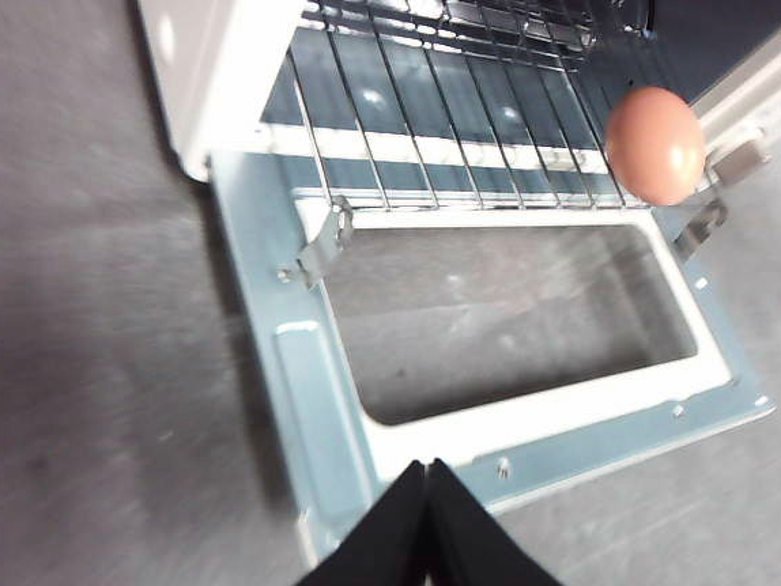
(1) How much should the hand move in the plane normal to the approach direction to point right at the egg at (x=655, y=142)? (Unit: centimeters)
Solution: Move 11.9 centimeters right and 4.8 centimeters up.
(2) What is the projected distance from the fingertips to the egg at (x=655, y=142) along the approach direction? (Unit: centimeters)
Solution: 23.6 centimeters more.
